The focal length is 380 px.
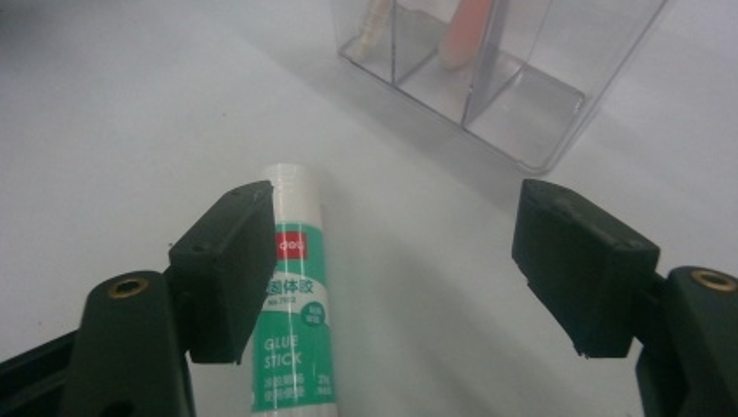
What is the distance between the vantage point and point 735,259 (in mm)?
142

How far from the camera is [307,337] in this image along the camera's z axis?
11.4 centimetres

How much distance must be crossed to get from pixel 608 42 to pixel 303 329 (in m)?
0.212

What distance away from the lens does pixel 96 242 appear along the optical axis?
154mm

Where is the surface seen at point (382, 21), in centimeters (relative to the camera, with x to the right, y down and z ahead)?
(0.6, -8.1, 16.3)

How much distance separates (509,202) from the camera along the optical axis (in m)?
0.157

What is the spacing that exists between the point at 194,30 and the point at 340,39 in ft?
0.303

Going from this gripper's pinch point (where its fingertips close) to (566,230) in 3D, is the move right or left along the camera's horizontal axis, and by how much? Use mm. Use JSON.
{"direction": "right", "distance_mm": 33}

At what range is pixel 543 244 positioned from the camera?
87 millimetres

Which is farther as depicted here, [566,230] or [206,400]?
[206,400]

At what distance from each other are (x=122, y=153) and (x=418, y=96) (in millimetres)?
142

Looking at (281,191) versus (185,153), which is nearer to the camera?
(281,191)

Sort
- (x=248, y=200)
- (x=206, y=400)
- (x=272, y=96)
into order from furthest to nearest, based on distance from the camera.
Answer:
(x=272, y=96)
(x=206, y=400)
(x=248, y=200)

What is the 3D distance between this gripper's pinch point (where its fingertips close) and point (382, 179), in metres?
0.056

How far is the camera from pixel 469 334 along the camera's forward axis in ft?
0.434

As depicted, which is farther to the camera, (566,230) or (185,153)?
(185,153)

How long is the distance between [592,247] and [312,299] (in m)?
0.080

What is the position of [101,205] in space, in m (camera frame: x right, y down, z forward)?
(-0.115, -0.001, 0.162)

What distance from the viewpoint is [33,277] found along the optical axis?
5.80 inches

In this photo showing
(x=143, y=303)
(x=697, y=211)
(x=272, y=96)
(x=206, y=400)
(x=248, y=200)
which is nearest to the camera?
(x=143, y=303)

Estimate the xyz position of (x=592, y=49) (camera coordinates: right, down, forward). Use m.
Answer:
(0.118, -0.084, 0.198)

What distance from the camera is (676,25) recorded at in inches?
8.13

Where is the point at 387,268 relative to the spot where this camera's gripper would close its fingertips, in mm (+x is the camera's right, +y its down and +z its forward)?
(-2, 17, 33)

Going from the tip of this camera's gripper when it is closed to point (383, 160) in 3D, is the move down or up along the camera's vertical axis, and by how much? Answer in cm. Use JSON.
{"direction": "up", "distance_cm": 2.8}

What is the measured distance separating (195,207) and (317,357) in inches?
3.43

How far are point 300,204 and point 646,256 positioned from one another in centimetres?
10.2

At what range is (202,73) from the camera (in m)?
0.201
